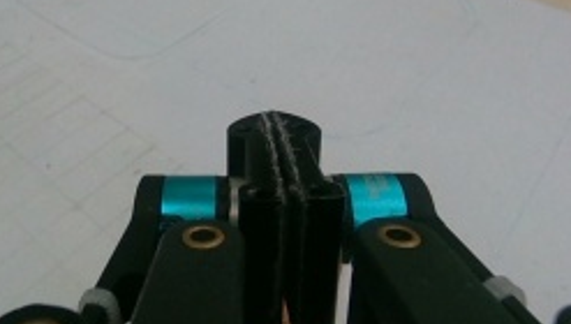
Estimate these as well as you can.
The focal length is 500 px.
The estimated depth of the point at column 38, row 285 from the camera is 0.19 m.
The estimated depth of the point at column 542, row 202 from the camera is 0.24 m.
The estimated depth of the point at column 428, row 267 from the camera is 0.07 m.
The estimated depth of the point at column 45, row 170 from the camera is 0.23 m.
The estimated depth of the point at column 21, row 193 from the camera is 0.22 m.
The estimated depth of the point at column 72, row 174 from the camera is 0.23 m.
